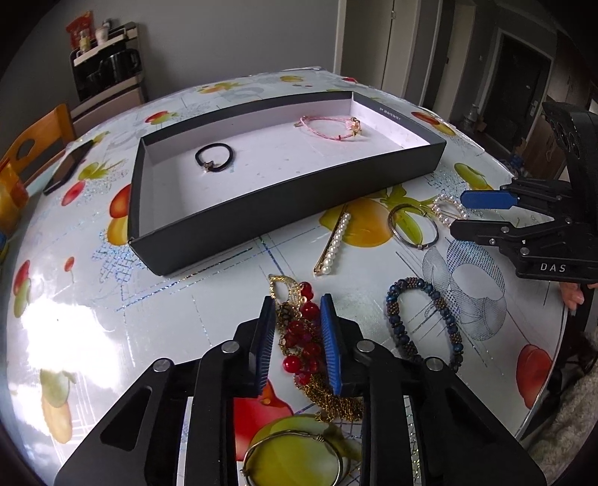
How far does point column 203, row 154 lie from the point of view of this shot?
about 0.227 meters
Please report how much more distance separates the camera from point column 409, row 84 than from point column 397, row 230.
about 1.530 meters
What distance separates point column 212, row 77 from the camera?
about 1.028 meters
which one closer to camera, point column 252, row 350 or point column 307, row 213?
point column 252, row 350
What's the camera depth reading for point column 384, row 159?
about 0.163 meters
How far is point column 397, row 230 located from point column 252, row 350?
about 0.142 meters
